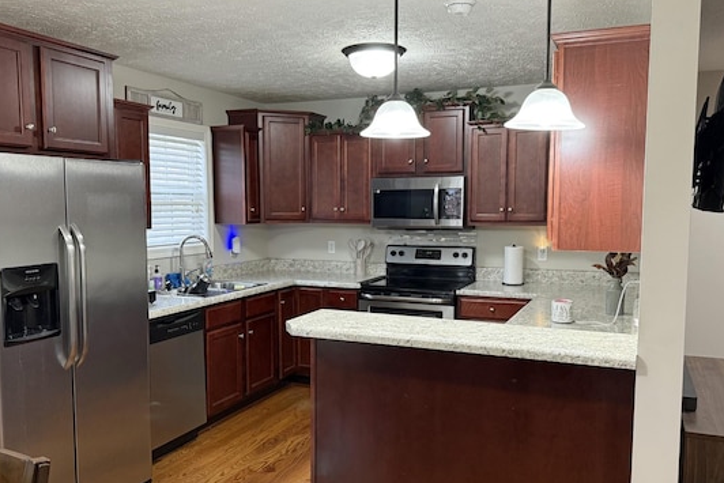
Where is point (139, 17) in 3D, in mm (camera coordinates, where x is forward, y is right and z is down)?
(2682, -1086, -1096)

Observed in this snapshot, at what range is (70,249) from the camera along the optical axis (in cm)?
245

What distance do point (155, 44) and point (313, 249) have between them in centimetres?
252

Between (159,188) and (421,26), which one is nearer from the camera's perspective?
(421,26)

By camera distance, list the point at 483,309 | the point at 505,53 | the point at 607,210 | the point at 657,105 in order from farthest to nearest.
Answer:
1. the point at 483,309
2. the point at 505,53
3. the point at 607,210
4. the point at 657,105

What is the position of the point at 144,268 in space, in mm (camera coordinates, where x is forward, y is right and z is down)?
(2904, -1138, 142)

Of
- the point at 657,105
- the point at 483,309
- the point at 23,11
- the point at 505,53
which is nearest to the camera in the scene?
the point at 657,105

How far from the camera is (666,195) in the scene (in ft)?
4.75

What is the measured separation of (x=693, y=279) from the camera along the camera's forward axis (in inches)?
162

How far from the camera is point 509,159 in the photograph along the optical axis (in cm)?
411

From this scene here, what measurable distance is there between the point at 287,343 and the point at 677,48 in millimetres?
3685

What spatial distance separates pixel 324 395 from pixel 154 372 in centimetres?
163

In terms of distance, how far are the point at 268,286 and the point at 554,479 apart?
2.95 meters

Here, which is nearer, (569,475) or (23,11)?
(569,475)

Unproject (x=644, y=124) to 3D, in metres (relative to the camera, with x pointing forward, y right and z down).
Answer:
(2.05, 1.04, -0.43)

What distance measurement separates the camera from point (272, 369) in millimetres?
4437

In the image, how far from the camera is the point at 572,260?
14.1 feet

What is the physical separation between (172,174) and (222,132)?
0.59 m

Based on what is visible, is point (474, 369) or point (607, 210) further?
point (607, 210)

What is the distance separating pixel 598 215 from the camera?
212 centimetres

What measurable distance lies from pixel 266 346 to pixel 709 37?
354cm

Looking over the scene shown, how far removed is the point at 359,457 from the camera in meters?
1.95

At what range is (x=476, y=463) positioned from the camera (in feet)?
5.86
